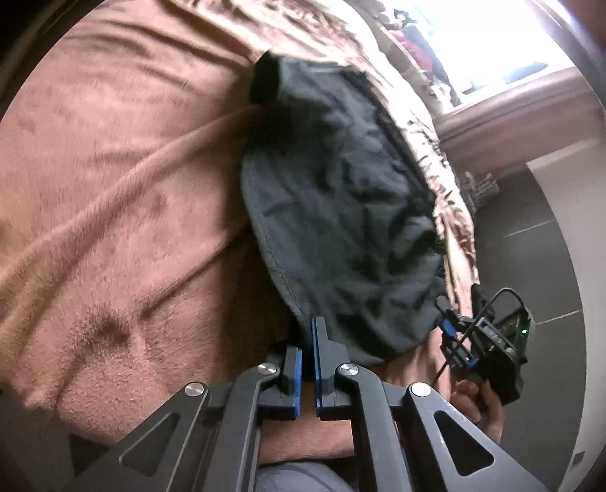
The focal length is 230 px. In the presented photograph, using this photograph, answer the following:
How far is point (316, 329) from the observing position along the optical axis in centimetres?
10.5

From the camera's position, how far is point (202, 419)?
0.176 feet

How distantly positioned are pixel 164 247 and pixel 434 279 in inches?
10.38

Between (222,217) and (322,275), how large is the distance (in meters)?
0.076

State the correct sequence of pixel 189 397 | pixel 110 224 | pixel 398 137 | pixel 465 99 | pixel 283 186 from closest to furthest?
pixel 189 397, pixel 110 224, pixel 283 186, pixel 398 137, pixel 465 99

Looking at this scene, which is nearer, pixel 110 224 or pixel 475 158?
pixel 110 224

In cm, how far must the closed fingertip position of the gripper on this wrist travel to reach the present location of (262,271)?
3.8

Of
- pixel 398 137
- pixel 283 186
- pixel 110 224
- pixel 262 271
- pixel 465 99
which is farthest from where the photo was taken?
pixel 465 99

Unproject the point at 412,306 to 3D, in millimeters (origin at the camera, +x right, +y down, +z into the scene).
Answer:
(104, 42, 206)

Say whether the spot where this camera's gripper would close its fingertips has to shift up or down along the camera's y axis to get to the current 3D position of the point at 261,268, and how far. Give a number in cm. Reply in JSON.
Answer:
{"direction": "up", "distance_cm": 3.2}

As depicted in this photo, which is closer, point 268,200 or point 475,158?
point 268,200

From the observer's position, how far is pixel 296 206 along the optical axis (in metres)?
0.161

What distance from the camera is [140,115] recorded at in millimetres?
104

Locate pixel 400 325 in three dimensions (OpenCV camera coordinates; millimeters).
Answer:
(83, 55, 187)

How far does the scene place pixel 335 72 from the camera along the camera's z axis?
1.034 feet

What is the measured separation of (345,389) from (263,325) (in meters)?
0.062

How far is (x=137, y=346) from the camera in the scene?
76 mm

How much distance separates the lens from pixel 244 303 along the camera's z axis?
0.118 metres

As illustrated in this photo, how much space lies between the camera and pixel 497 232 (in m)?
1.305

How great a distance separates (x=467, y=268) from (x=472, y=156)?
1.340 metres

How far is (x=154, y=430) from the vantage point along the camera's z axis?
0.043 meters

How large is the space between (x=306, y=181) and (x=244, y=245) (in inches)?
3.09

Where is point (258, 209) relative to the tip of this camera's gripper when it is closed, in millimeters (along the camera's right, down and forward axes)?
(-28, -67, 8)

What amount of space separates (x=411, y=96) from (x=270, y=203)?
123.9 cm

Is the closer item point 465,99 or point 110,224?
point 110,224

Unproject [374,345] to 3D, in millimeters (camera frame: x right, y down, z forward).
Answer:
(52, 62, 163)

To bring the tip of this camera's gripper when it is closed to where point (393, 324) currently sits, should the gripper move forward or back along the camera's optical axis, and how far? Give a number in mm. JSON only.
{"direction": "forward", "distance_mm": 53}
